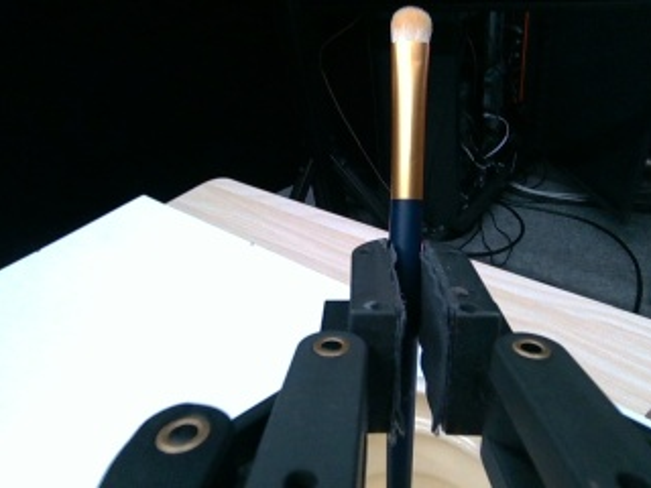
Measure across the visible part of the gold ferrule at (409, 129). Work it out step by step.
Physical size: about 2.9 cm
Edges: (409, 41), (409, 198)
Apparent size = 198 - 41 = 157 px
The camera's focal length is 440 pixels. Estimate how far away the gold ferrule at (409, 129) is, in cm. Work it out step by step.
Distance = focal length * physical size / apparent size = 440 * 2.9 / 157 = 8.1 cm
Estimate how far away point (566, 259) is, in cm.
135.6
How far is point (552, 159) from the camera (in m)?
1.54
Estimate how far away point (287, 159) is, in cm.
126.0
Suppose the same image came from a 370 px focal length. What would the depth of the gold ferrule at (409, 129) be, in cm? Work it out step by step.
Distance = focal length * physical size / apparent size = 370 * 2.9 / 157 = 6.8 cm
